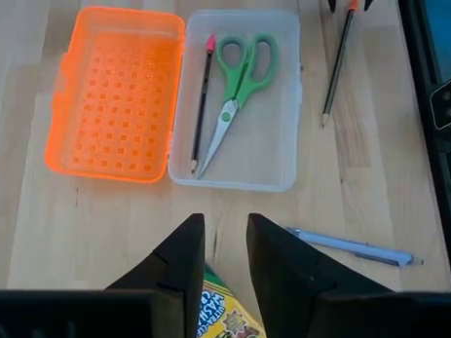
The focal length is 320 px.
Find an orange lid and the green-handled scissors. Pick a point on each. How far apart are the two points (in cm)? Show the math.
Orange lid: pixel (116, 92), depth ≈ 39.7 cm
Green-handled scissors: pixel (242, 84), depth ≈ 37.7 cm
Difference across the image ≈ 15.6 cm
Depth difference = 39.7 - 37.7 = 2.0 cm
Distance = √(difference across the image² + depth difference²) = √(15.6² + 2.0²) = 15.7 cm
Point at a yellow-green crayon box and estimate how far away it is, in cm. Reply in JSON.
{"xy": [230, 331], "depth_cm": 28.8}
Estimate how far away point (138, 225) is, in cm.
35.6
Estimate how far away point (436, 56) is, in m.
0.369
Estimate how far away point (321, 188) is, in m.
0.344
